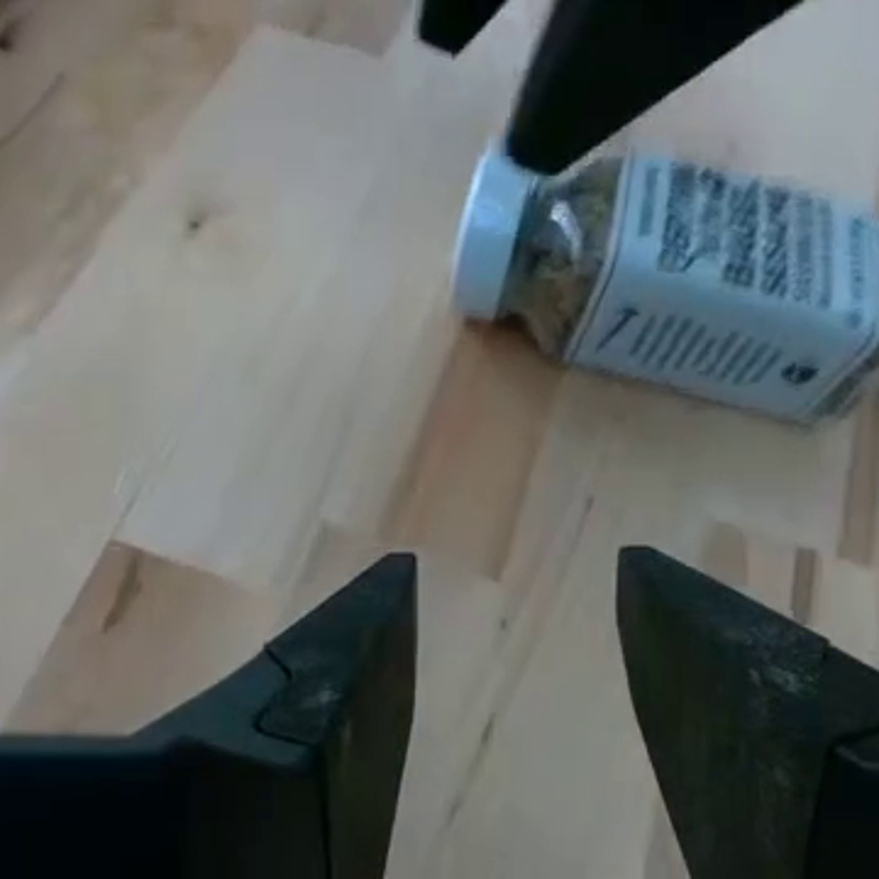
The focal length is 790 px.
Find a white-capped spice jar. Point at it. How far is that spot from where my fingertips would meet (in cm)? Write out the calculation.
Where the fingertips would meet: pixel (510, 586), depth ≈ 11.0 cm
White-capped spice jar: pixel (694, 279), depth ≈ 17.9 cm
Ahead = object depth - fingertip depth = 17.9 - 11.0 = 6.9 cm
Right of the fingertips ≈ 4.8 cm
Down from the fingertips ≈ -5.7 cm
Distance = √(ahead² + right² + down²) = √(6.9² + 4.8² + (-5.7)²) = 10.2 cm
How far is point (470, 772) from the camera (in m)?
0.165
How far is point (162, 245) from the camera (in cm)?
22.3
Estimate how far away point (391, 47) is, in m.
0.271
